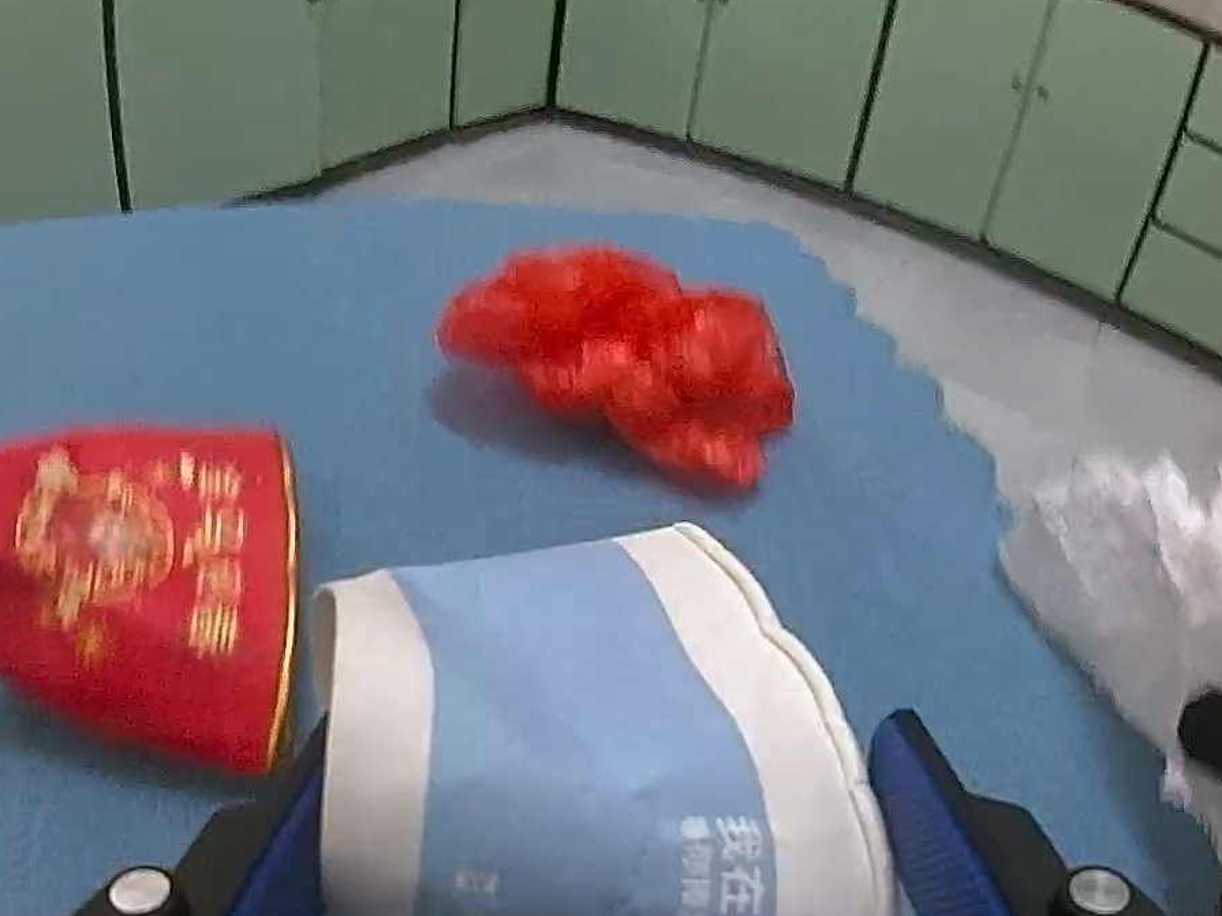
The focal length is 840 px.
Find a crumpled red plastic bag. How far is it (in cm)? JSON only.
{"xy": [632, 367], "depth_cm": 23.8}
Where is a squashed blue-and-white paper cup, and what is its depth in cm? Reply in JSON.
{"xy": [578, 756], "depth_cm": 9.8}
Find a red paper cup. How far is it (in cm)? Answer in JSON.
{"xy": [127, 586], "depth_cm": 14.9}
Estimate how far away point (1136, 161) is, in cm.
151.2
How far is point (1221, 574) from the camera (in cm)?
14.7
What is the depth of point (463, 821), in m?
0.090
